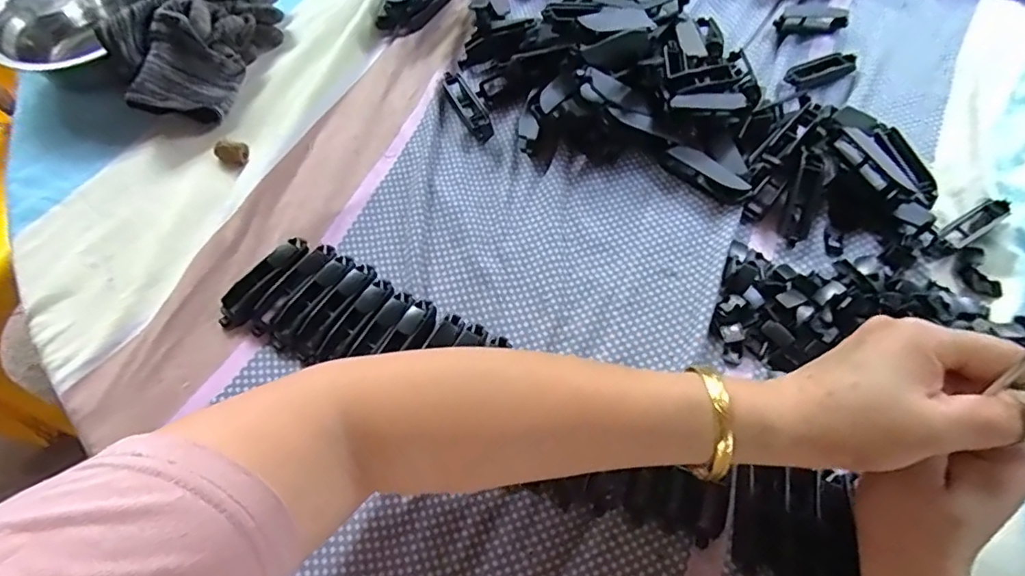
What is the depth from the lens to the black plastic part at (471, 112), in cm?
44.3
